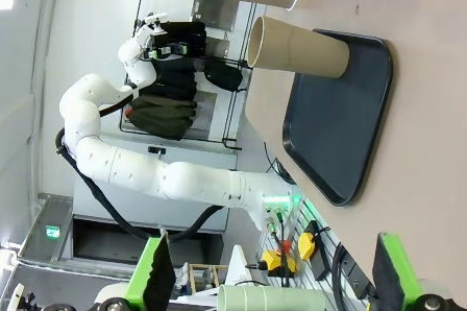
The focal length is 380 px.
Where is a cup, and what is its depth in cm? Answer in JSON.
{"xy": [280, 45], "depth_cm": 56.8}
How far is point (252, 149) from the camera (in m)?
4.032
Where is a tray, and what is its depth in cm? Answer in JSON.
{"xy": [332, 123], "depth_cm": 64.8}
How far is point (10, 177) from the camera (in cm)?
322.5
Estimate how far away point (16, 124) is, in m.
3.147
